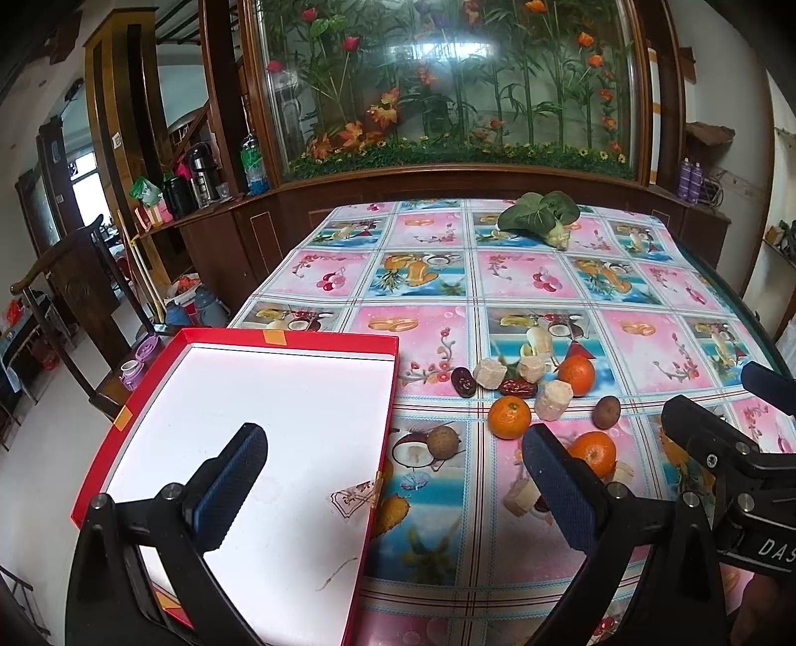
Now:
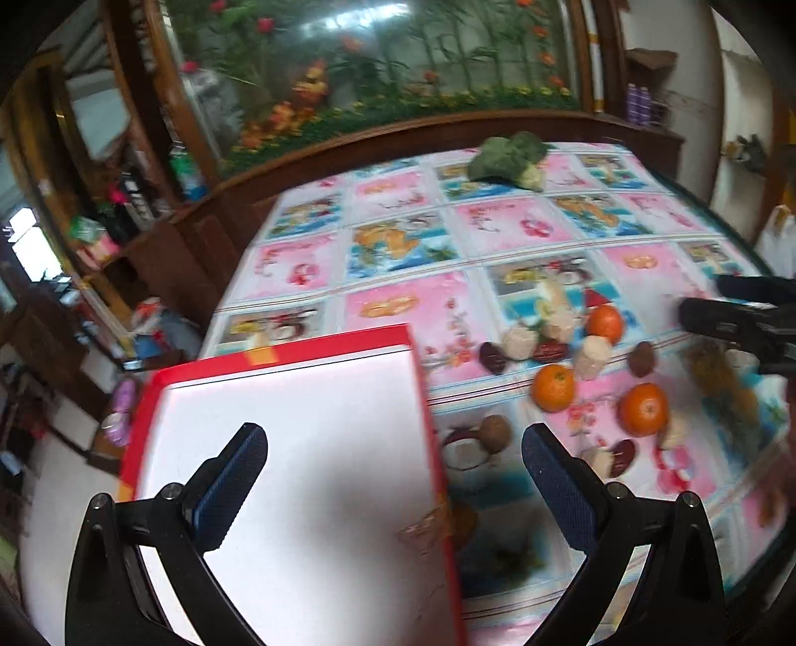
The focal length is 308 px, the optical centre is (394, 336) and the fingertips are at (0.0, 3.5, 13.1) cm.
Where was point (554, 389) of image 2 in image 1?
[505, 417]
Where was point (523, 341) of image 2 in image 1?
[489, 372]
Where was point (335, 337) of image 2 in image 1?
[337, 335]
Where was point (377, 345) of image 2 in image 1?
[369, 350]
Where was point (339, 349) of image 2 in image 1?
[337, 347]
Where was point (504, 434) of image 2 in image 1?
[451, 447]
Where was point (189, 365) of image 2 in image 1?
[213, 330]
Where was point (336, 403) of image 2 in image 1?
[322, 389]
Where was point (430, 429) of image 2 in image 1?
[390, 426]
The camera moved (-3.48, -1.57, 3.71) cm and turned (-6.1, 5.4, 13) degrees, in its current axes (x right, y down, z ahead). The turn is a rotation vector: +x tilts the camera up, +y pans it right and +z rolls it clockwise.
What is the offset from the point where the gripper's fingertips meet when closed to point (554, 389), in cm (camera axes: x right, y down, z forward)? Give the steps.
In image 1: (505, 417)
Lens distortion: too large to triangulate
Depth by eye ≈ 17.4 cm
Right of the camera ≈ 10.1 cm
Down from the camera ≈ 3.4 cm
Offset = (right, down, depth) - fingertips = (10.1, 3.4, 17.4) - (0.0, 3.5, 13.1) = (10.1, -0.1, 4.3) cm
Would the fingertips close on that exact spot? no
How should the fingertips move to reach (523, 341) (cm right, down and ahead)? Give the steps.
In image 1: (489, 372)
Lens distortion: small
Corrected for the turn = (489, 372) rotated by (6.1, -5.4, -13) degrees = (460, 320)
Parallax in x = 460 - 523 = -63 px
Pixels from centre = 460 - 394 = 66 px
Depth = (focal length * move right - pixels from centre * move ahead) / parallax = (308 * (-3.48) - 66 * 3.71) / (-63) = (-1071.84 - 244.86) / (-63) = -1316.7 / (-63) = 20.9 cm
Right of the camera ≈ 9.3 cm
Down from the camera ≈ 0.4 cm
Offset = (right, down, depth) - fingertips = (9.3, 0.4, 20.9) - (0.0, 3.5, 13.1) = (9.3, -3.1, 7.8) cm
Would the fingertips close on that exact spot? no
